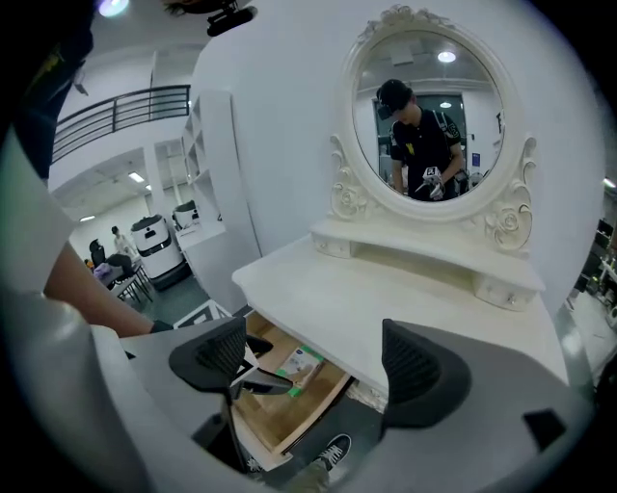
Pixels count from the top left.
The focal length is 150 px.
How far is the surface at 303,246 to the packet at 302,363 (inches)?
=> 16.6 in
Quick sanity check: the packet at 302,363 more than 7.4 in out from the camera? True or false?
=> True
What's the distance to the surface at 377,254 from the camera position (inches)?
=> 19.0 in
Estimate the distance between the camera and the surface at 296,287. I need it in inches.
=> 15.9 in
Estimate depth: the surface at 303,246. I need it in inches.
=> 24.1 in
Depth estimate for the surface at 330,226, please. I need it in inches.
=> 20.9 in
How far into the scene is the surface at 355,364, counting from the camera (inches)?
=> 8.1 in
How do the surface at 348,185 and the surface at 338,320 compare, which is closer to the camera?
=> The surface at 338,320
